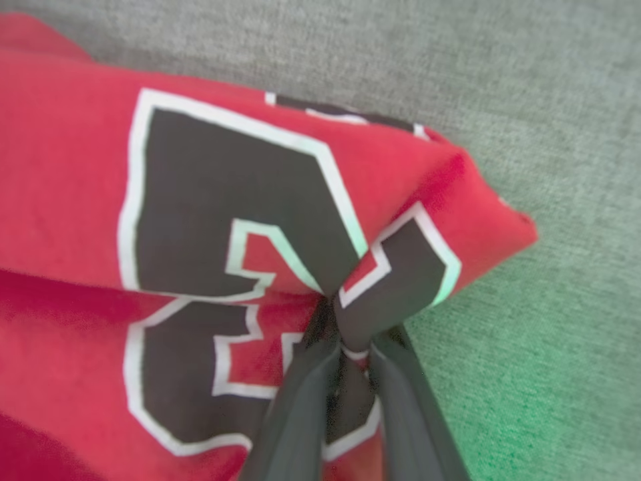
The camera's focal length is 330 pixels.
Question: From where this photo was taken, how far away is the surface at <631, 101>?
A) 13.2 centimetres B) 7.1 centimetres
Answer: B

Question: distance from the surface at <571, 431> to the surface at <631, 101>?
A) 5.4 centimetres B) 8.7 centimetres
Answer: B

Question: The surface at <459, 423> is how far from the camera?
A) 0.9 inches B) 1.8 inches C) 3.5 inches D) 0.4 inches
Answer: C

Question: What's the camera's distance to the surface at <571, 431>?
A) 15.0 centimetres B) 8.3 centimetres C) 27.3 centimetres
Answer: B

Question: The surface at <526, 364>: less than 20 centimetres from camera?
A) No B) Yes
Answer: B

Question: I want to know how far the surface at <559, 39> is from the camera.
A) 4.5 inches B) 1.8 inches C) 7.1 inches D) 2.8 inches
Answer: D

